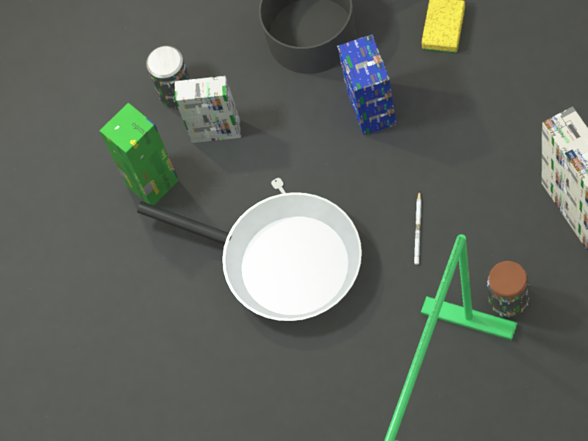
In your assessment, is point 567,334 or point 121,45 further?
point 121,45

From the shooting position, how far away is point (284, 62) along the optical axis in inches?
122.02

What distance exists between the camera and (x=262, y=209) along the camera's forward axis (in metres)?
2.96

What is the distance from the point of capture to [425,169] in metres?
2.99

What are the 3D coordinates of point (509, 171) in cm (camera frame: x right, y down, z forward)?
(37.9, -8.6, 296.9)

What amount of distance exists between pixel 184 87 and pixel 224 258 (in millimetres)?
305

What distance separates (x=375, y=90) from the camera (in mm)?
2907

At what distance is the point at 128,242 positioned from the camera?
3.01 m

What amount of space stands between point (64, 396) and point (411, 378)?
0.71 m

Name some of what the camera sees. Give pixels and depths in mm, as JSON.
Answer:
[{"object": "pencil", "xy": [417, 229], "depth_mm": 2937}, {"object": "pan", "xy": [283, 253], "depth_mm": 2954}]

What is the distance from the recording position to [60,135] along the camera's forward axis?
311.8 centimetres

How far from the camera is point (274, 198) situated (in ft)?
9.70

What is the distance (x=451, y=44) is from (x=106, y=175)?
0.67 metres

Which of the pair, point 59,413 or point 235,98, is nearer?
point 59,413

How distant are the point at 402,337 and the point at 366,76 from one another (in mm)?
451

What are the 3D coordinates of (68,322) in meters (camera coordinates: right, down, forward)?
(-0.394, 0.178, 2.956)

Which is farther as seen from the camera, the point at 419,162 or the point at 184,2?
the point at 184,2

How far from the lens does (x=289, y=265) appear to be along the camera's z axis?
2.94 m
